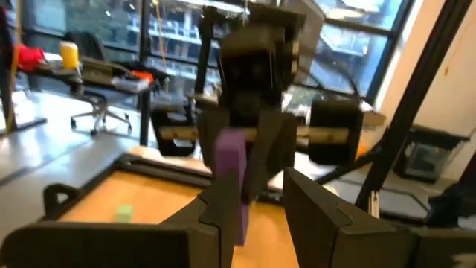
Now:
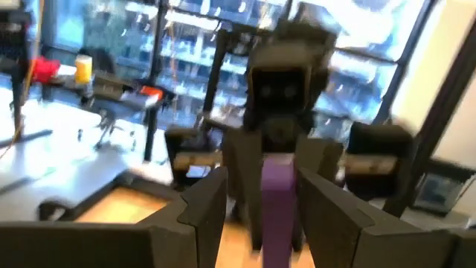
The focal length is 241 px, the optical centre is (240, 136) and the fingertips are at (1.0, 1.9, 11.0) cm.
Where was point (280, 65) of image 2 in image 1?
[244, 50]
